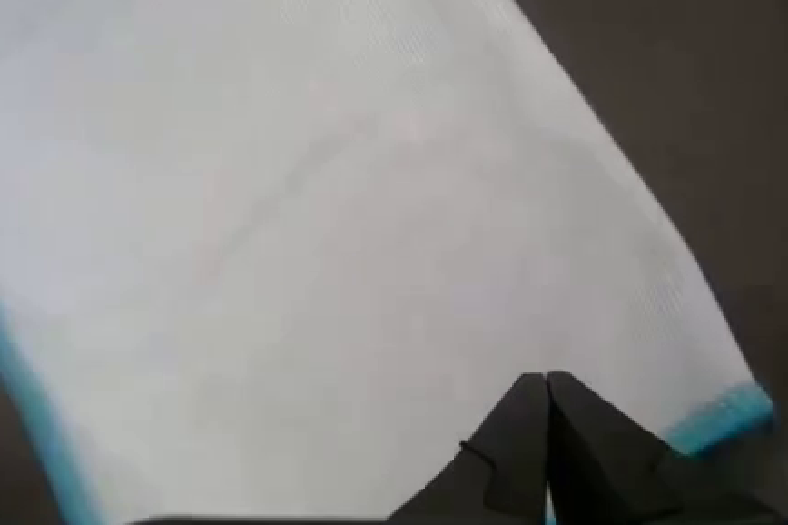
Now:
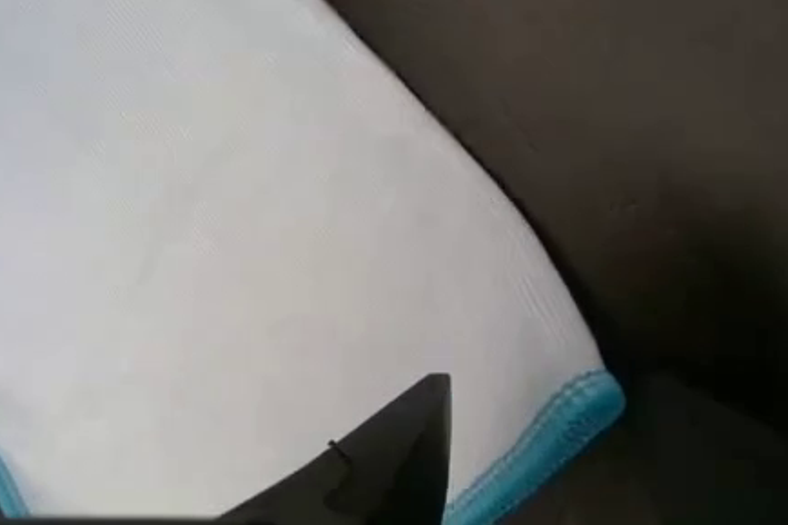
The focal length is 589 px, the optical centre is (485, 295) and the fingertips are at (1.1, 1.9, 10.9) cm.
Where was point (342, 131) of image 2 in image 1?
[509, 128]
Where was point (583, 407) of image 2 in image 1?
[738, 418]
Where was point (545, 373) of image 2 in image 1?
[688, 384]
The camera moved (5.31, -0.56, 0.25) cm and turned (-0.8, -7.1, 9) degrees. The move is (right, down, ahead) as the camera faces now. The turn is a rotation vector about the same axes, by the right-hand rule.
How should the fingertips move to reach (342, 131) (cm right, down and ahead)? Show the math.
Same point in image 1: (509, 128)
Lens distortion: small
With the camera's turn undone = (509, 128) rotated by (0.8, 7.1, -9) degrees = (555, 110)
Shift in x = 555 - 342 = 213 px
Pixels from centre = 555 - 485 = 70 px
Depth = (focal length * move right - pixels from centre * move ahead) / shift = (589 * 5.31 - 70 * 0.25) / 213 = (3127.59 - 17.5) / 213 = 3110.09 / 213 = 14.6 cm
Right of the camera = (x - centre x) * depth / focal length = (342 - 485) * 14.6 / 589 = -3.5 cm
Down from the camera = (y - centre y) * depth / focal length = (131 - 295) * 14.6 / 589 = -4.1 cm
Offset = (right, down, depth) - fingertips = (-3.5, -4.1, 14.6) - (1.1, 1.9, 10.9) = (-4.6, -6.0, 3.7) cm
Is that point where the fingertips would close? no
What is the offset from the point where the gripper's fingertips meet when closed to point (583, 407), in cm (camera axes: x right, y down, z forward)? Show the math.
Same point in image 1: (738, 418)
Lens distortion: small
With the camera's turn undone = (738, 418) rotated by (0.8, 7.1, -9) degrees = (846, 368)
Shift in x = 846 - 583 = 263 px
Pixels from centre = 846 - 485 = 361 px
Depth = (focal length * move right - pixels from centre * move ahead) / shift = (589 * 5.31 - 361 * 0.25) / 263 = (3127.59 - 90.25) / 263 = 3037.34 / 263 = 11.5 cm
Right of the camera = (x - centre x) * depth / focal length = (583 - 485) * 11.5 / 589 = 1.9 cm
Down from the camera = (y - centre y) * depth / focal length = (407 - 295) * 11.5 / 589 = 2.2 cm
Offset = (right, down, depth) - fingertips = (1.9, 2.2, 11.5) - (1.1, 1.9, 10.9) = (0.8, 0.3, 0.6) cm
Is that point where the fingertips would close? maybe
